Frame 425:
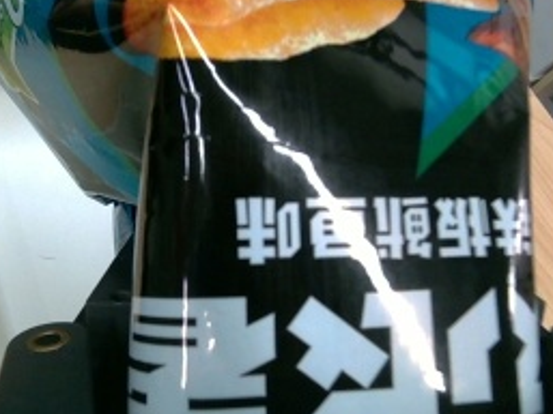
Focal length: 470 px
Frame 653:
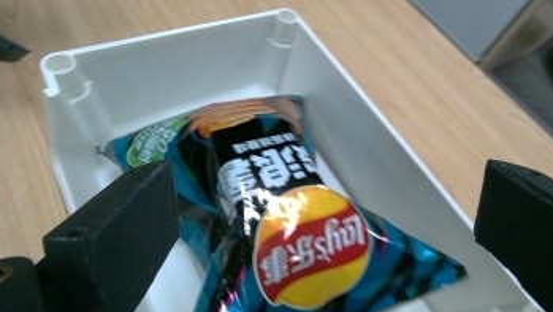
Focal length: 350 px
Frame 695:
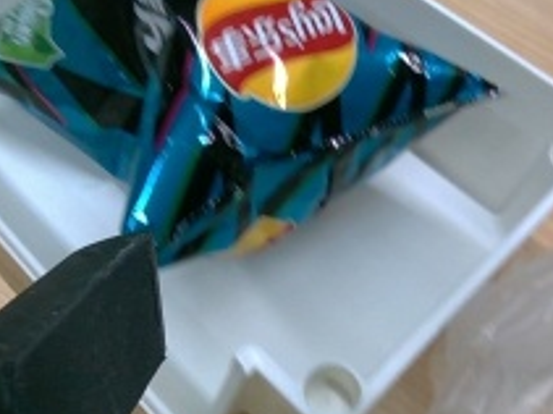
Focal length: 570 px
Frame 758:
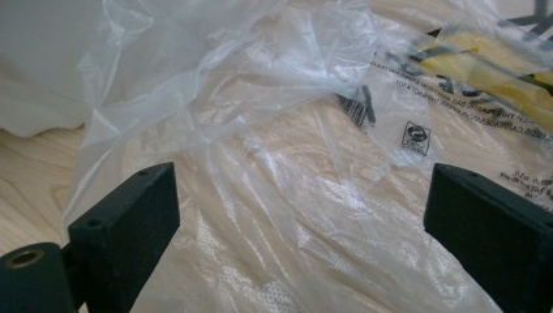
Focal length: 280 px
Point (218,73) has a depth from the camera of 15.3 centimeters.
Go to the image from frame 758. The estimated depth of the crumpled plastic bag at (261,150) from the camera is 14.6 centimeters.
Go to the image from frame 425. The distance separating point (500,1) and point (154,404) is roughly 7.2 centimeters.
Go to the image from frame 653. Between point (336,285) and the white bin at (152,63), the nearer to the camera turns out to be point (336,285).
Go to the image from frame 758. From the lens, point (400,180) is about 14.7 centimeters away.
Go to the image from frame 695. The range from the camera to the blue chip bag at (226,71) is 18.9 centimeters.
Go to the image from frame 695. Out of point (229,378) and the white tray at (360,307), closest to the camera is point (229,378).
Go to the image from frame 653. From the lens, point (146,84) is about 27.3 centimeters away.
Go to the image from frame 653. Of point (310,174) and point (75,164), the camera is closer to point (310,174).
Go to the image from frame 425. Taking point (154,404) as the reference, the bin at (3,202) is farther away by 18.4 centimeters.
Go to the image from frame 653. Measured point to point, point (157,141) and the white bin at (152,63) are 7.8 centimeters apart.
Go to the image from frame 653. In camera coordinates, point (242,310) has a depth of 14.8 centimeters.
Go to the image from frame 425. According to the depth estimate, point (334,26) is 6.3 centimeters from the camera.
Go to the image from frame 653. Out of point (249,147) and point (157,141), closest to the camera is point (249,147).
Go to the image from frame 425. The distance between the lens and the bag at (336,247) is 6.0 centimeters.
